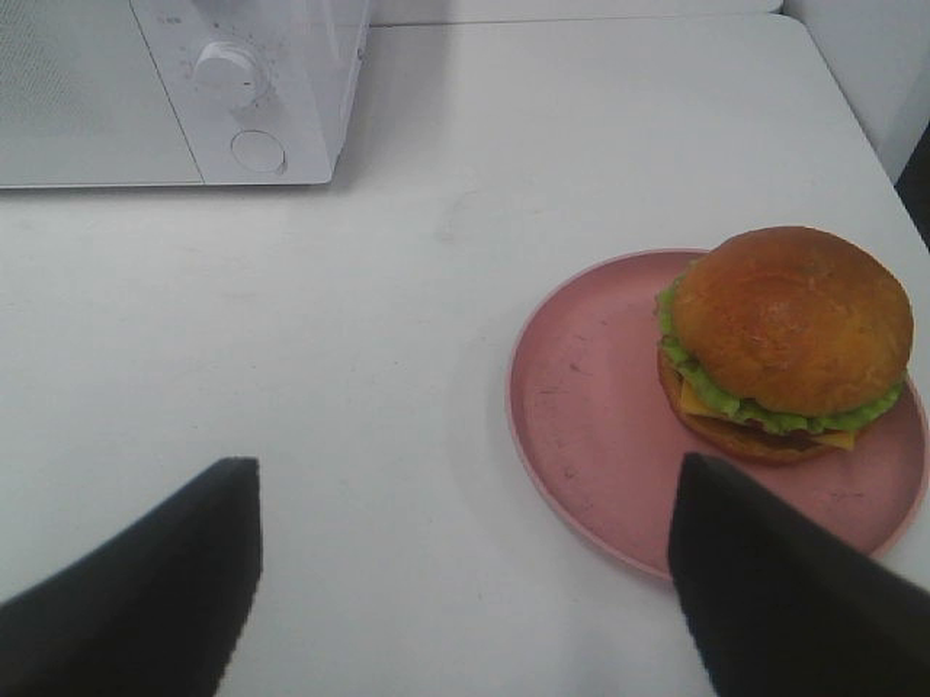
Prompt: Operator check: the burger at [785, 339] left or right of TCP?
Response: right

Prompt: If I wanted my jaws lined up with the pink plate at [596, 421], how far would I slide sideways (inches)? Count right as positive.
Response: 3.0

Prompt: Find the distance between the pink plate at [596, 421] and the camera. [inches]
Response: 15.6

